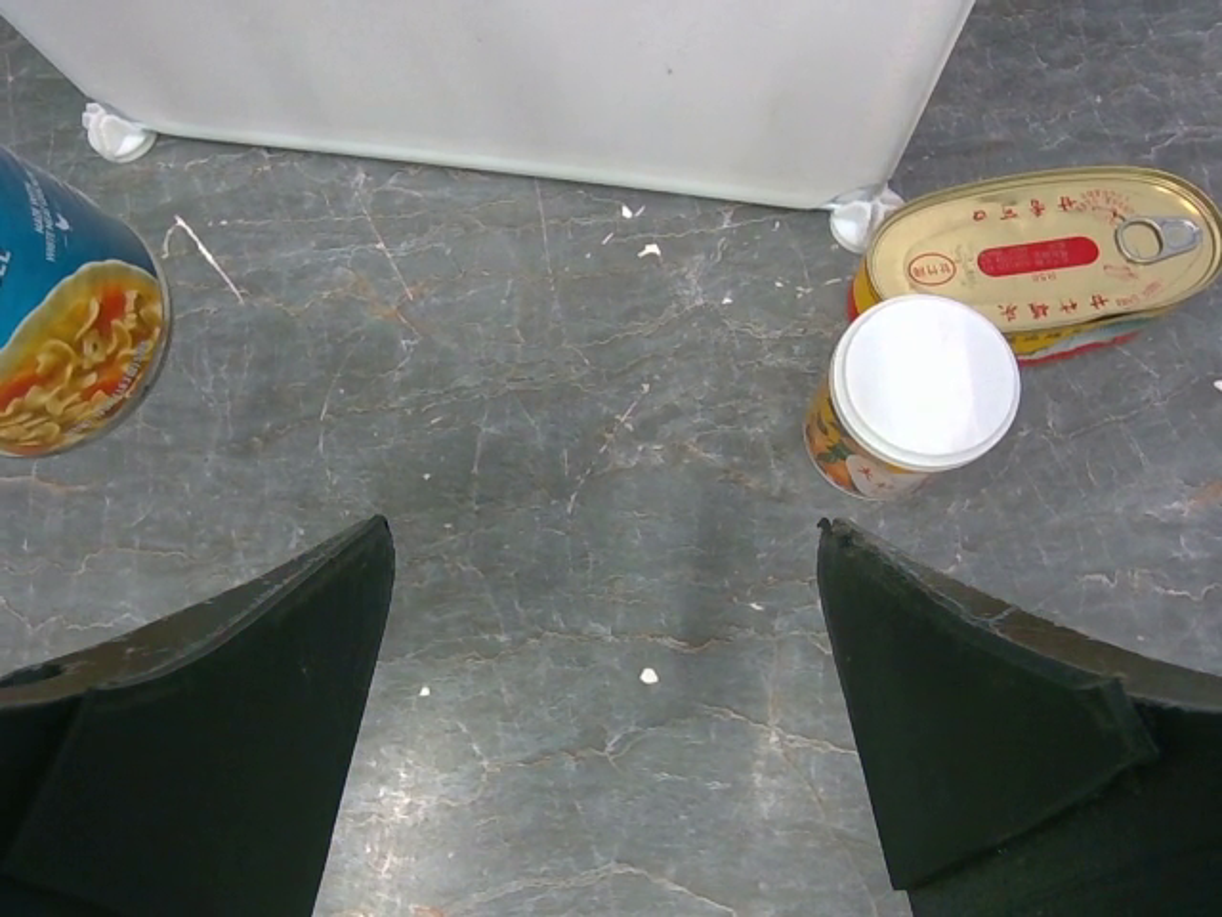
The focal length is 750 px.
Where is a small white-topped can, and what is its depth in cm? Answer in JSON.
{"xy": [919, 392], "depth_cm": 26.6}
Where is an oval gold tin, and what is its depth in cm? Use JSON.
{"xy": [1072, 256], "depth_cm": 31.2}
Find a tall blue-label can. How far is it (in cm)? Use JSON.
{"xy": [83, 285], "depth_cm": 19.6}
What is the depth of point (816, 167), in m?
0.332
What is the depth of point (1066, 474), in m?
0.327
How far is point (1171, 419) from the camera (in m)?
0.330
